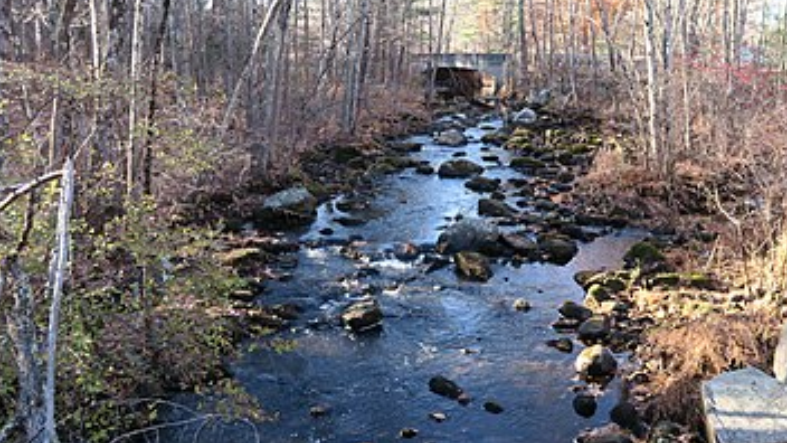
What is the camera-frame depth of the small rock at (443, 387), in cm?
594.1
